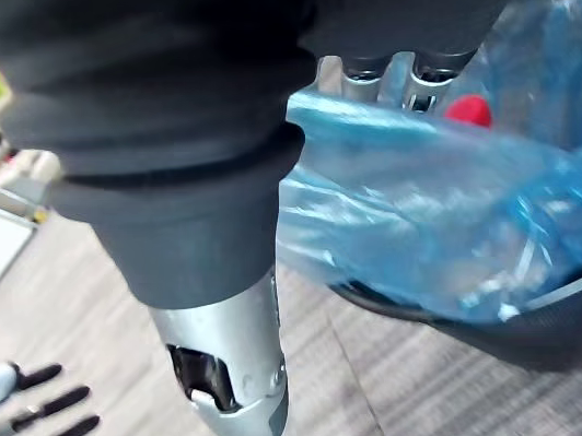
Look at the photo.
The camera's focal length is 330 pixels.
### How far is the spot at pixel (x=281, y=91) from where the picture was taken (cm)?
6.3 centimeters

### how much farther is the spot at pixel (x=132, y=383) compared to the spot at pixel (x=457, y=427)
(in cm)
41.2 centimeters

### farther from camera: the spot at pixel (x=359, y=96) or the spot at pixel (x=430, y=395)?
The spot at pixel (x=430, y=395)

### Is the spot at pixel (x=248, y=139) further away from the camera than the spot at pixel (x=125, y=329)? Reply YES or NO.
NO

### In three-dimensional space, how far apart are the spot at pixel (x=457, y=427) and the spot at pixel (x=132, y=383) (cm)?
65.8 centimeters

